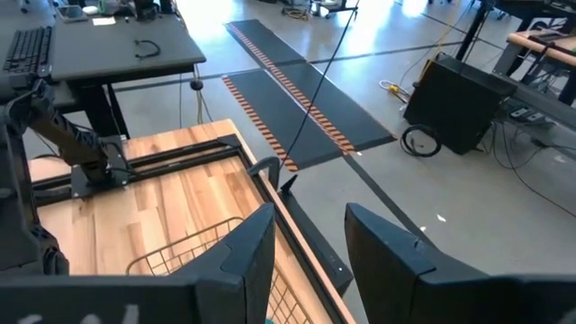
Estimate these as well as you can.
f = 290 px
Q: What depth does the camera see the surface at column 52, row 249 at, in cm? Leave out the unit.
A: 35.4
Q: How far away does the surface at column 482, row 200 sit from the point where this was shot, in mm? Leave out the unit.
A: 1999
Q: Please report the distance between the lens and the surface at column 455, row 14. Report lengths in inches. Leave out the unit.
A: 184.2
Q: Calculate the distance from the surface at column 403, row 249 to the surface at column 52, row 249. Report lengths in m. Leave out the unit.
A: 0.431
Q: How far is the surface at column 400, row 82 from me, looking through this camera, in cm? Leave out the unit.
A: 314.9
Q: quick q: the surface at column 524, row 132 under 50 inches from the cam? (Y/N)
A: N
